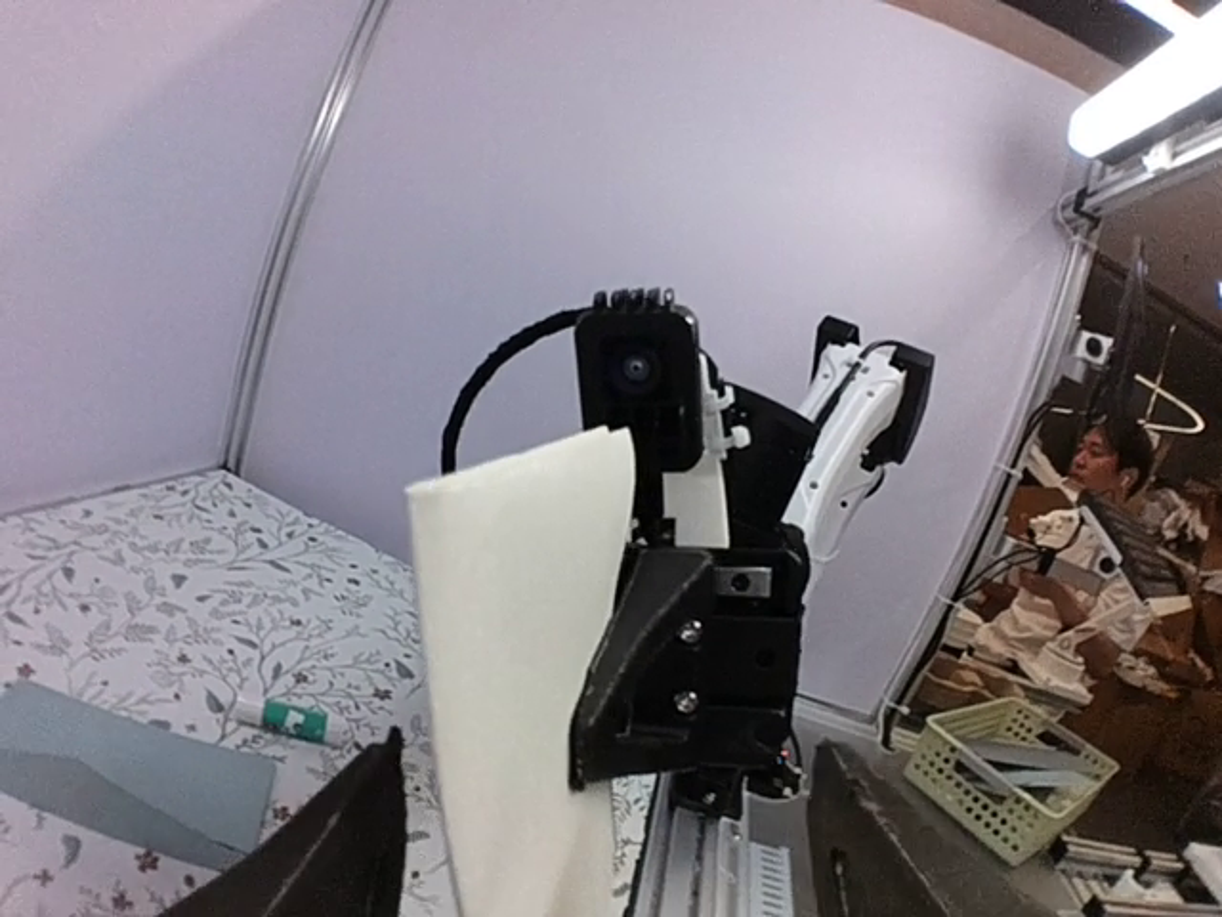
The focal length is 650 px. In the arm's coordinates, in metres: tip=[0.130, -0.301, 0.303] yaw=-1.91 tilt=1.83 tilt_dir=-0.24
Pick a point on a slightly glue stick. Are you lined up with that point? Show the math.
Slightly glue stick: pixel (308, 725)
Going straight down, the gripper lands at: (553, 884)
Error right in the picture ≈ -0.140 m
Error up in the picture ≈ 0.308 m
Picture right, in the arm's axes = (cos(yaw), sin(yaw)) = (cos(-1.91), sin(-1.91)) = (-0.333, -0.943)
Picture up, in the arm's axes = (-sin(yaw), cos(yaw)) = (0.943, -0.333)
Move = error right × picture right + error up × picture up = -0.140 × (-0.333, -0.943) + 0.308 × (0.943, -0.333) = (0.337, 0.029) m
New position = tip + move = (0.130, -0.301) + (0.337, 0.029) = (0.467, -0.272) m
Distance to move = √(0.337² + 0.029²) = 0.338 m
Lined up (within 0.02 m)? 0.338 ≥ 0.02, so no
